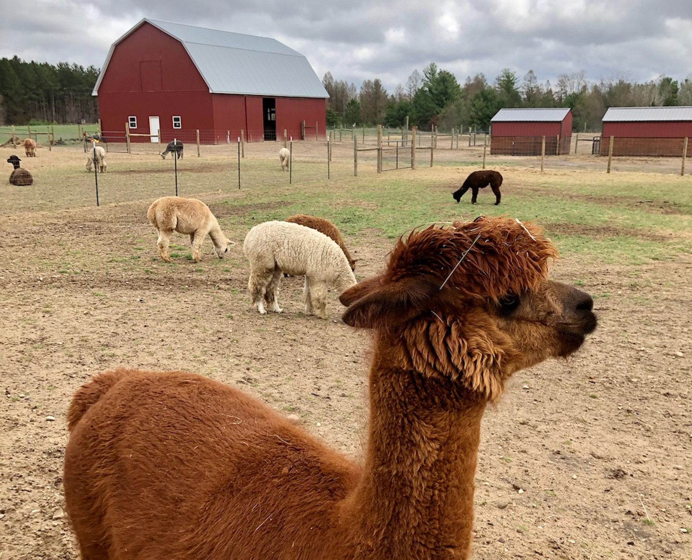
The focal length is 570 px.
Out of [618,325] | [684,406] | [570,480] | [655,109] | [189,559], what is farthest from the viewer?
[655,109]

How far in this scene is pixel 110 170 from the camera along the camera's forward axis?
89.7ft

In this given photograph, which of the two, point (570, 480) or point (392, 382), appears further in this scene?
point (570, 480)

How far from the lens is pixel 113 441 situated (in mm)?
2123

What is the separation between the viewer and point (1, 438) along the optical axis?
404 cm

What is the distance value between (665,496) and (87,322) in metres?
5.88

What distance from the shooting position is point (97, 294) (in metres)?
7.70

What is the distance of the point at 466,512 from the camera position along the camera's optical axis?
1687 millimetres

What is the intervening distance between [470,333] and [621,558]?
7.43 feet

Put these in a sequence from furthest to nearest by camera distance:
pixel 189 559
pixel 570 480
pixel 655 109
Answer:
pixel 655 109 → pixel 570 480 → pixel 189 559

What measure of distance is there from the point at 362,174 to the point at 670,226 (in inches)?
599

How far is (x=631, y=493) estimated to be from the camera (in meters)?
3.65

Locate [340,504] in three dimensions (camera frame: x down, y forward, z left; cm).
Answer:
(71, 180, 2)

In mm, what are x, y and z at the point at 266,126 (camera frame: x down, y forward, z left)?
(-14394, 53656, 7424)

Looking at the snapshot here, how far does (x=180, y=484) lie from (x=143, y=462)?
178mm

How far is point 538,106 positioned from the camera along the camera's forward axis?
70.4m

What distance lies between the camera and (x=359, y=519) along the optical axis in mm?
1683

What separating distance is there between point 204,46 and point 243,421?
51271 mm

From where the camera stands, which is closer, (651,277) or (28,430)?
(28,430)

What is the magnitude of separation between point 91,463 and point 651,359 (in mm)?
5494

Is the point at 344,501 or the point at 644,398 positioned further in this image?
the point at 644,398

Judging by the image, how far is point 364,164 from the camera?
32.8m

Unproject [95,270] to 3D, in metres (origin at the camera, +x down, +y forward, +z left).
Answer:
(-0.14, 8.97, 3.93)
